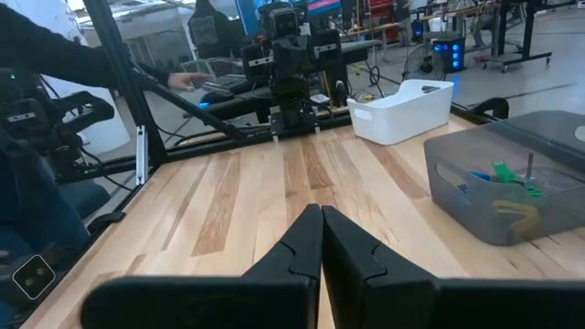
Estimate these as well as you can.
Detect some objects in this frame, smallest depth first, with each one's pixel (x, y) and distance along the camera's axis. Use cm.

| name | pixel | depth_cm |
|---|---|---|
| yellow plastic object | [530, 220] | 29.6 |
| green plastic toy | [503, 173] | 39.7 |
| gray translucent plastic bin | [546, 150] | 41.3 |
| white plastic basket | [419, 107] | 58.4 |
| computer tower | [451, 51] | 420.5 |
| computer tower | [417, 26] | 464.9 |

